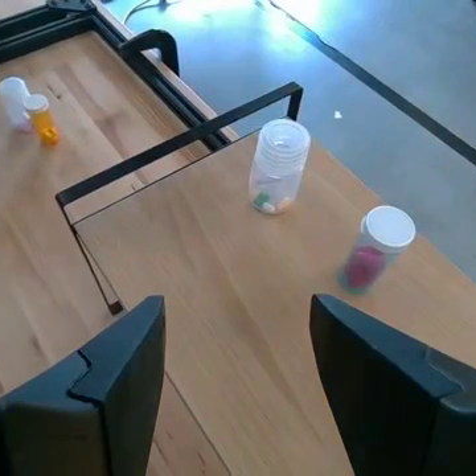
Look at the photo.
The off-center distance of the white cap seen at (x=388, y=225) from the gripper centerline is 88 mm right.
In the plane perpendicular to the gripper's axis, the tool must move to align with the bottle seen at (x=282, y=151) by 36 mm right and 13 mm up.
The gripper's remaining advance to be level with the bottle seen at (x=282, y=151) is 166 mm.
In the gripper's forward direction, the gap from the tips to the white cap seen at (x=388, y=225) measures 122 mm.
